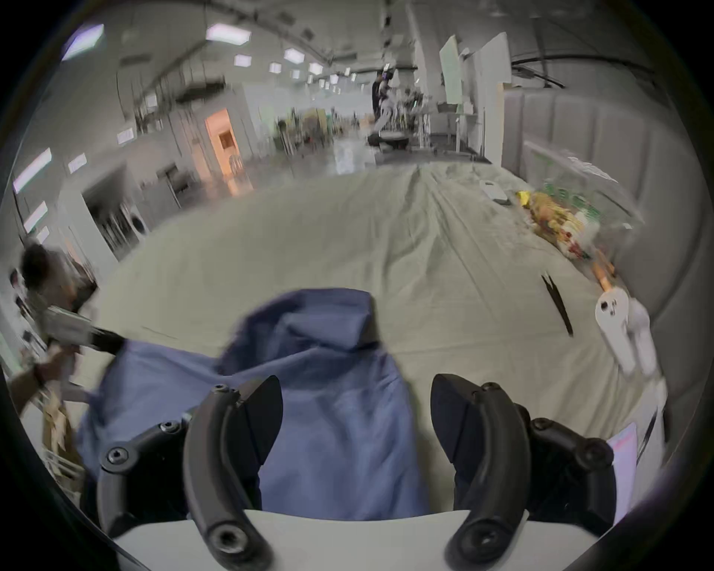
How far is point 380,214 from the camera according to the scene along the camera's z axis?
43.2cm

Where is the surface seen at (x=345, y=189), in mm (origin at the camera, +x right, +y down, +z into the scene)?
(-35, -285, 584)

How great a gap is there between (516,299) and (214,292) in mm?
483

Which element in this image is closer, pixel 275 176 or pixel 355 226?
pixel 355 226

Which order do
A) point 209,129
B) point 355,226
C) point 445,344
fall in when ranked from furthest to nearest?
point 209,129 > point 355,226 > point 445,344

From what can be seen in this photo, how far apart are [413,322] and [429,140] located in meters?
4.317

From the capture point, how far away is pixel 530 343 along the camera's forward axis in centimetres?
18.3

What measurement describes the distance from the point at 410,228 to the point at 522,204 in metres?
0.317

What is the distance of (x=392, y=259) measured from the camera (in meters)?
0.319

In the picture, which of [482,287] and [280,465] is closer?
[280,465]

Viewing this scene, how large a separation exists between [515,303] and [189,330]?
48.4cm

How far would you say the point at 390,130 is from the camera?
299.1cm

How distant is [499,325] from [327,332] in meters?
0.200

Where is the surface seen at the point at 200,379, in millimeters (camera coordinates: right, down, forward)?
(-202, 121, 206)

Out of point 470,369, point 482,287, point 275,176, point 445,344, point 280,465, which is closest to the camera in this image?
point 280,465

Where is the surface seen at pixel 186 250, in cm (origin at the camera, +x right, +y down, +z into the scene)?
(-52.2, -10.7, 50.1)

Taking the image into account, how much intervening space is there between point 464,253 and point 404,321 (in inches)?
6.35

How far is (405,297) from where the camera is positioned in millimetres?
263

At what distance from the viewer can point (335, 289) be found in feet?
0.883

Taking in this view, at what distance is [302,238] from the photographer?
16.05 inches

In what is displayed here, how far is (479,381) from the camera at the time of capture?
0.563ft

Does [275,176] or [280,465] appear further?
[275,176]

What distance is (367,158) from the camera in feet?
8.640
